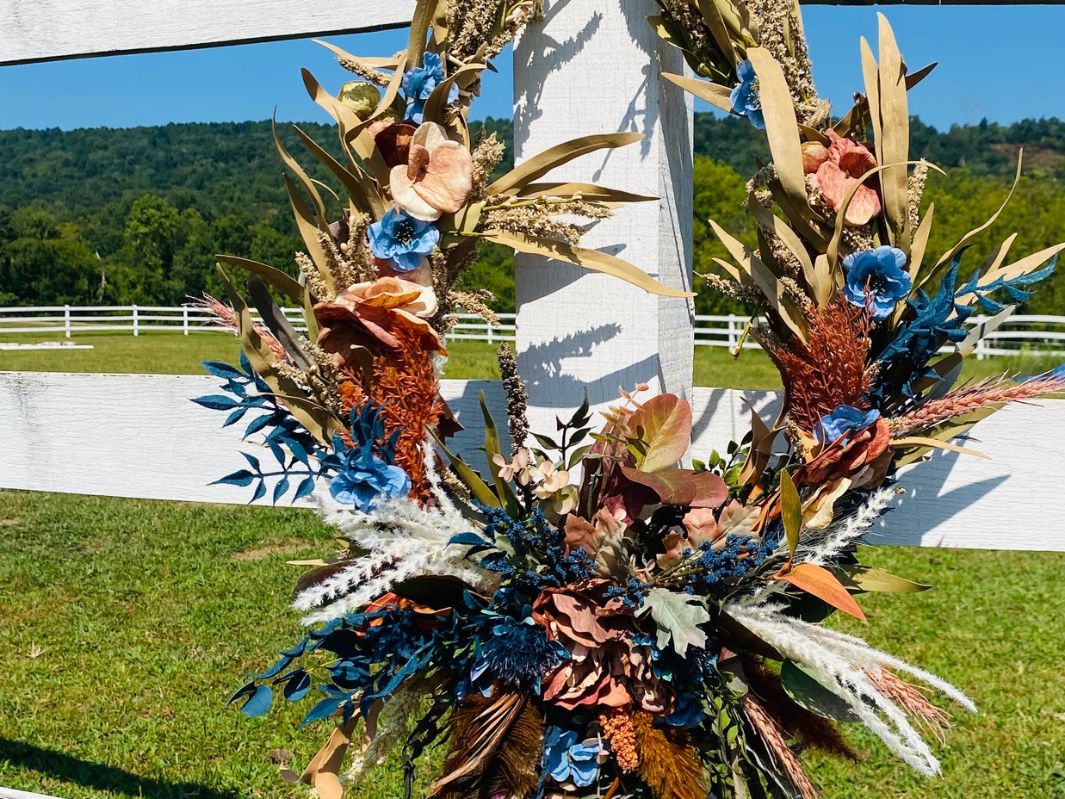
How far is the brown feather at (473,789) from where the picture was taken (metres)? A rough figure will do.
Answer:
1.09 m.
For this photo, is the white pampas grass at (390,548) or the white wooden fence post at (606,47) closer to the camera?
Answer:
The nearer one is the white pampas grass.
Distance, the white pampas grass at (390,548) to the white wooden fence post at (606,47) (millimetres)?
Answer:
460 mm
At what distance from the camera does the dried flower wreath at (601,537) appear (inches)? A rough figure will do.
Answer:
The dried flower wreath at (601,537) sits about 41 in away.
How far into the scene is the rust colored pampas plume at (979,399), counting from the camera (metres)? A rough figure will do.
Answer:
1.07 m.
